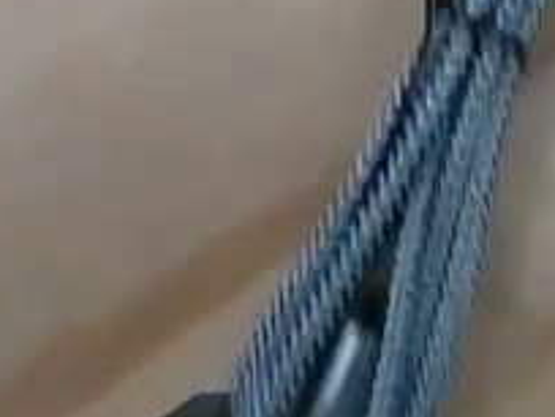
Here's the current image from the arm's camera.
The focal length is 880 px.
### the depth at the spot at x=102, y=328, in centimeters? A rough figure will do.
13

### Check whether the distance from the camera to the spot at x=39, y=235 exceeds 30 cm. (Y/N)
N

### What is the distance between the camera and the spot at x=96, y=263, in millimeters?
132

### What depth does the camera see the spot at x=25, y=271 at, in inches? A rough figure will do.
5

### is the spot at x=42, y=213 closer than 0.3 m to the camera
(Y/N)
Y

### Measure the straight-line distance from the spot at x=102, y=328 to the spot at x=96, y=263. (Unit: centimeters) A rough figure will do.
1

